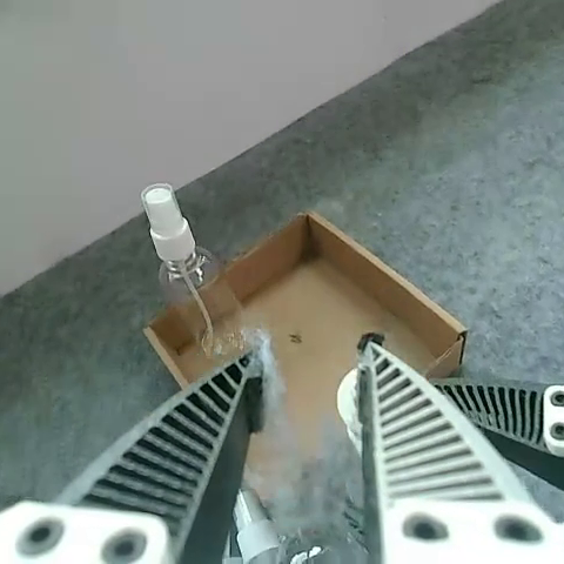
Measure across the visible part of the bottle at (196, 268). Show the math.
Real size ≈ 3.8 cm
Opposite edges: (161, 287), (216, 259)
Apparent size = √((216 - 161)² + (287 - 259)²) = 62 px
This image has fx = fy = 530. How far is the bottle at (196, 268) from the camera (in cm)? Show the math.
Distance = focal length · real size / apparent size = 530 · 3.8 / 62 = 32.5 cm
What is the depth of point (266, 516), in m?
0.299
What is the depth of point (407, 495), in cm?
8.4
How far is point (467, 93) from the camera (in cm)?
51.2
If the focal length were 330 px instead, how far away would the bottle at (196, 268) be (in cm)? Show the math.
Distance = focal length · real size / apparent size = 330 · 3.8 / 62 = 20.2 cm
